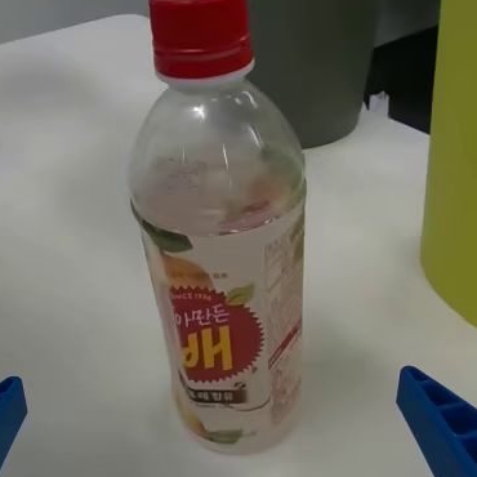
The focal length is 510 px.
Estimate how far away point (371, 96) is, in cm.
221.9
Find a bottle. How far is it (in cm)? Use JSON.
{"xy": [221, 223], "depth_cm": 17.0}
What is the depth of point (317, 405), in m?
0.28
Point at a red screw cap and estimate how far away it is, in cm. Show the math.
Location: (201, 27)
Edges: (152, 34), (247, 25)
Size in the image = √((247 − 152)² + (34 − 25)²) = 95 px
Physical size ≈ 2.9 cm
Distance = focal length × physical size ÷ size in the image = 510 × 2.9 ÷ 95 = 15.6 cm
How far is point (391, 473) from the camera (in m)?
0.24
